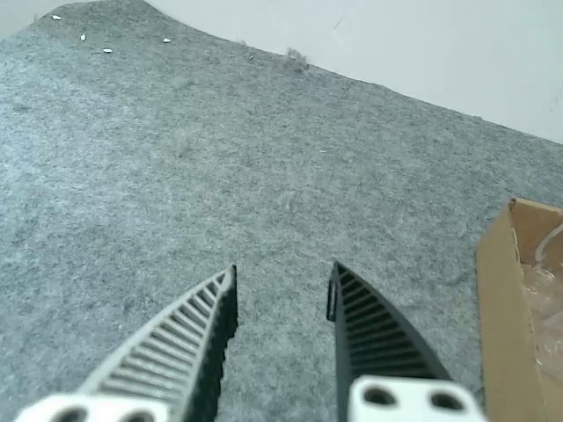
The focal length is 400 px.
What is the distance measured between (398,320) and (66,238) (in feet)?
0.79

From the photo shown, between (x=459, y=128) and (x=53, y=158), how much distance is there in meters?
0.38

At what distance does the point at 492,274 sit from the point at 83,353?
24.9cm

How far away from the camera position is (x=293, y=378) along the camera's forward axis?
0.22 m

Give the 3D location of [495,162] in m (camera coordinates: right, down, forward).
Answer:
(0.204, -0.049, 0.378)

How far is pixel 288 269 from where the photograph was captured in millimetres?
268

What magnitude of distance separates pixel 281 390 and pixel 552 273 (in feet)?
0.68

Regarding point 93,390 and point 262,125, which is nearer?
point 93,390

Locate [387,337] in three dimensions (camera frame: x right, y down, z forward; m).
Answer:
(0.026, 0.030, 0.097)

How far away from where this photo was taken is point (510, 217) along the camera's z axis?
25.1cm

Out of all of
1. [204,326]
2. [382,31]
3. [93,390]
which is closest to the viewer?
[93,390]

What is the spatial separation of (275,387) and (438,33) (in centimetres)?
36.7

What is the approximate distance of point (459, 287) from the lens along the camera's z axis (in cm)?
27.3

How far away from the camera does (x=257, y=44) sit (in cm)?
48.6

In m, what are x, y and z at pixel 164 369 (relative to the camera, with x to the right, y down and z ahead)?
(-0.025, 0.033, 0.085)

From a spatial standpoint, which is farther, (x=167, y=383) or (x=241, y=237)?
(x=241, y=237)

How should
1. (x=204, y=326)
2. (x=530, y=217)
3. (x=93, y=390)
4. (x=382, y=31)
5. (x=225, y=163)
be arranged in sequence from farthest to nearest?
(x=382, y=31) > (x=225, y=163) > (x=530, y=217) > (x=204, y=326) > (x=93, y=390)

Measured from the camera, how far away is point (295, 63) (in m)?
0.46

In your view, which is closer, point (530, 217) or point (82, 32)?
point (530, 217)

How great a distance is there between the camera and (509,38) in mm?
376

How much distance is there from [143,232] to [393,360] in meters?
0.22

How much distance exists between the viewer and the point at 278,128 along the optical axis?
378 mm

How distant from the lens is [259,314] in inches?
9.57
